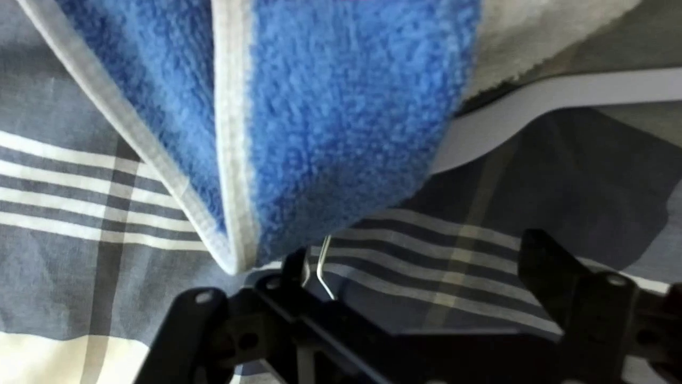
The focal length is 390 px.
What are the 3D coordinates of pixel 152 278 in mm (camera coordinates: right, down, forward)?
(-86, 38, 176)

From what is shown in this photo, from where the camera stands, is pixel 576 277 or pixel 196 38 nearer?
pixel 196 38

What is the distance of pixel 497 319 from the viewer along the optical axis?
17.9 cm

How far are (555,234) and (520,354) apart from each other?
9.3cm

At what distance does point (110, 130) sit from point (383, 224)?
0.369ft

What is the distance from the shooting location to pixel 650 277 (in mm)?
175

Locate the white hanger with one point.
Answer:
(538,101)

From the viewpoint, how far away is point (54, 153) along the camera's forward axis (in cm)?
15.1

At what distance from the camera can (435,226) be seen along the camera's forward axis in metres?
0.163

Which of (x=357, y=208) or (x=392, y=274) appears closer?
(x=357, y=208)

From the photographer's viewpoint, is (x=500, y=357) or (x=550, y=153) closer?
(x=500, y=357)

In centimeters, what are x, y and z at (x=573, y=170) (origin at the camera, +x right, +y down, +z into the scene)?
(9.1, -0.9, 15.5)

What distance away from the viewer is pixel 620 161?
154mm

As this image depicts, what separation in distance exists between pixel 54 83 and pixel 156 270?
0.084 meters

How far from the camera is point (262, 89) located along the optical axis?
0.304 feet

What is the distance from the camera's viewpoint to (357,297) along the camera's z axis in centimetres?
17.7

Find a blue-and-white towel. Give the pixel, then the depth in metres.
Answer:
[351, 117], 0.091 metres

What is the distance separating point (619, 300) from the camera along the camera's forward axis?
10.5cm
